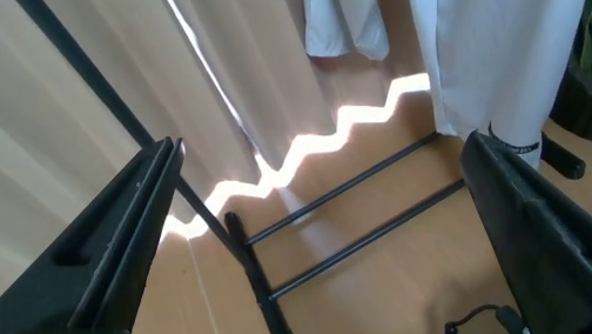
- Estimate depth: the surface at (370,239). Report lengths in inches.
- 36.1 inches
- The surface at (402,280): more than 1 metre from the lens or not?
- nope
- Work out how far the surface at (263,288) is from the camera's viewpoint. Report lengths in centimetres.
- 91.1 centimetres
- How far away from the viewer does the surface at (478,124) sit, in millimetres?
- 678 millimetres
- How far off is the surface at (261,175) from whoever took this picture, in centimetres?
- 110.6 centimetres
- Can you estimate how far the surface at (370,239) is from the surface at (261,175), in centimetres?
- 36.4 centimetres
